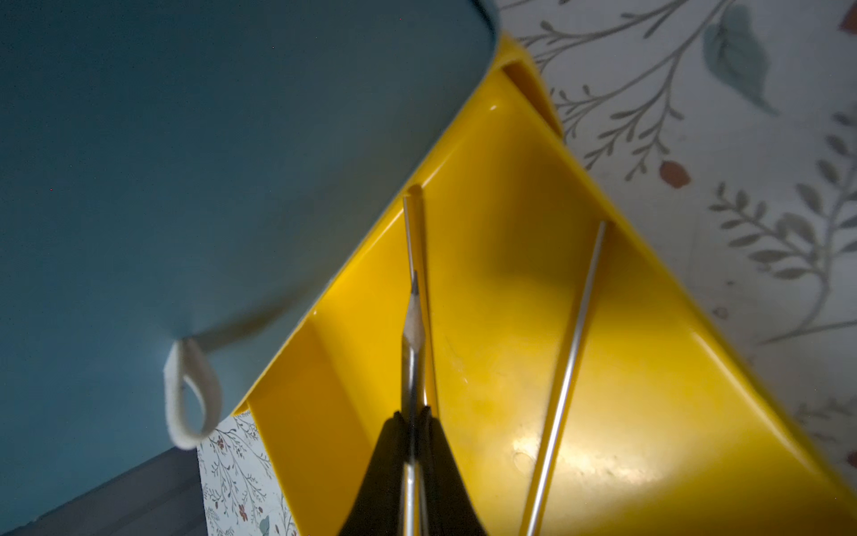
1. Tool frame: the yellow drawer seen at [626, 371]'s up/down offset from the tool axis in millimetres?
up by 3
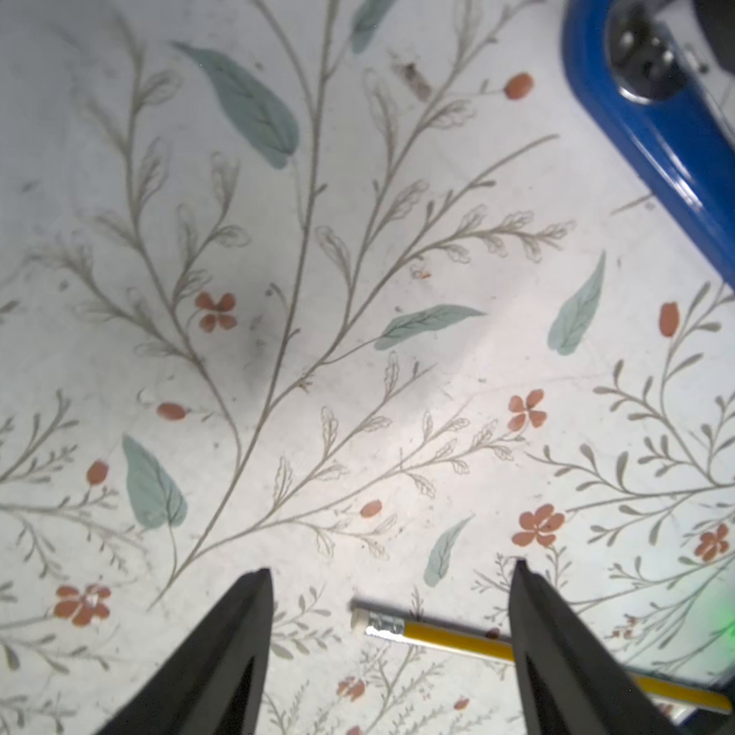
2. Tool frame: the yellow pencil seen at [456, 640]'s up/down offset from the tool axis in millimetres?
down by 79
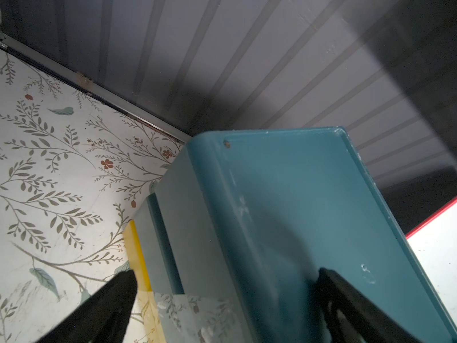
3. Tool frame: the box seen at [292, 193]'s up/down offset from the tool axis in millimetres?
up by 27
